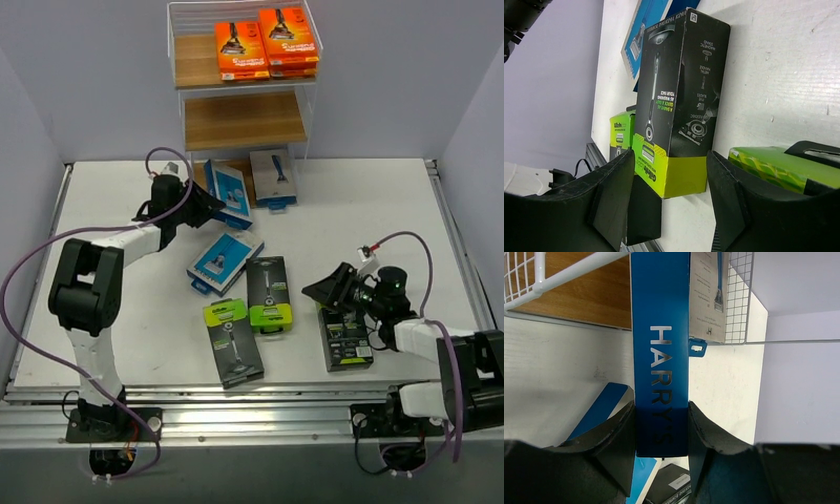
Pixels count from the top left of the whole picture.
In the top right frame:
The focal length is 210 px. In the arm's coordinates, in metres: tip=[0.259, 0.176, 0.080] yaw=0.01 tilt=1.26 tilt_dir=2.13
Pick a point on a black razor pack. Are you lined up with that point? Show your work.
Black razor pack: at (677, 99)
Going straight down, the gripper lands at: (740, 149)
Offset right in the image ≈ -0.027 m
Offset up in the image ≈ 0.045 m
Image right, in the arm's axes = (cos(yaw), sin(yaw)) = (cos(0.01), sin(0.01)) = (1.000, 0.010)
Image up, in the arm's axes = (-sin(yaw), cos(yaw)) = (-0.010, 1.000)
Move = offset right × image right + offset up × image up = -0.027 × (1.000, 0.010) + 0.045 × (-0.010, 1.000) = (-0.027, 0.045) m
New position = tip + move = (0.259, 0.176) + (-0.027, 0.045) = (0.232, 0.221) m
Length of the move = √((-0.027)² + 0.045²) = 0.052 m
Lined up (within 0.02 m)? 0.052 ≥ 0.02, so no
